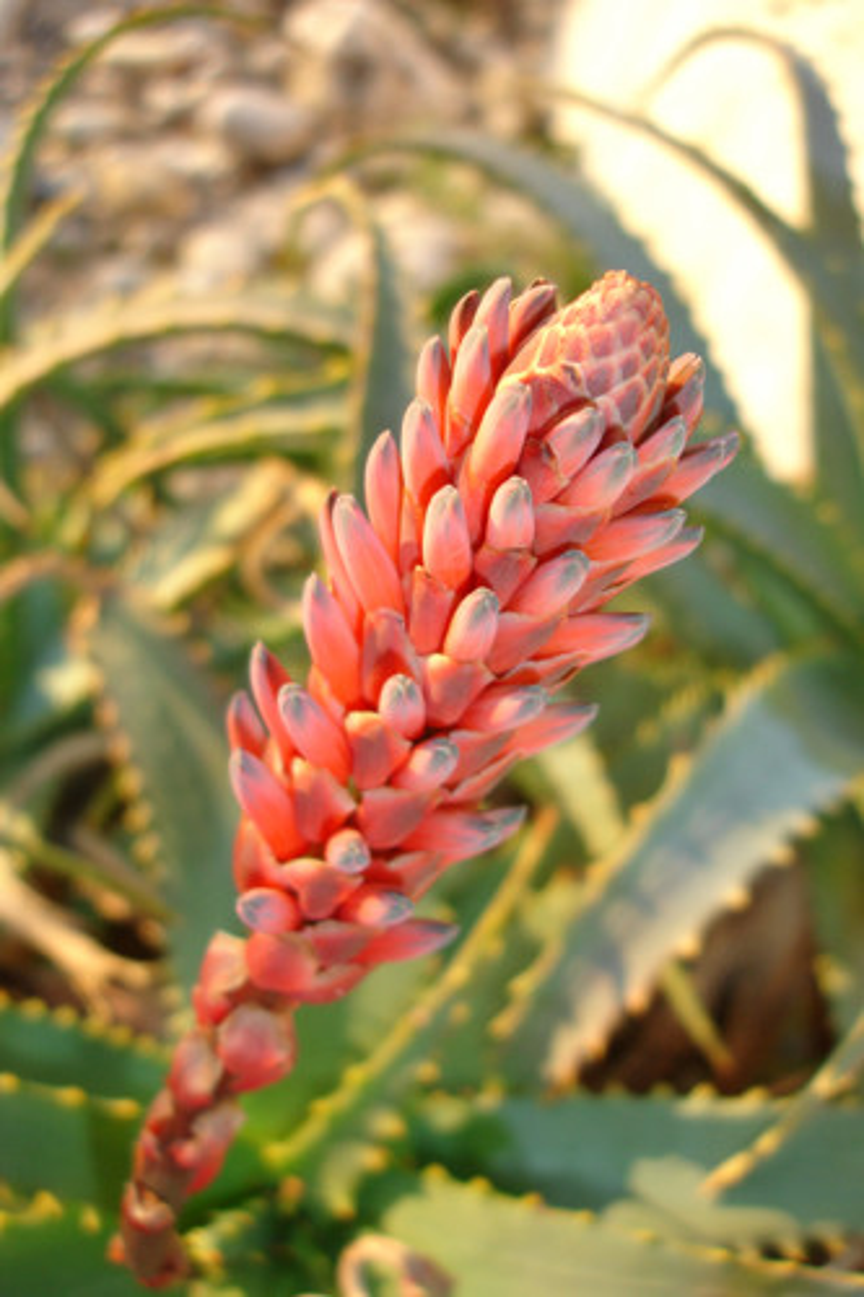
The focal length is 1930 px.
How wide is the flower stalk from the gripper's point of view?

6.1 centimeters

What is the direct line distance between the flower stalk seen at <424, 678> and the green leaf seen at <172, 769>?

24.3 centimeters

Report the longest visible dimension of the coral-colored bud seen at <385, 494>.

2.8 centimeters

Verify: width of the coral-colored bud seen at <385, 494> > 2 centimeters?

No

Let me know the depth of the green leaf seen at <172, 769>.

64.3 centimeters

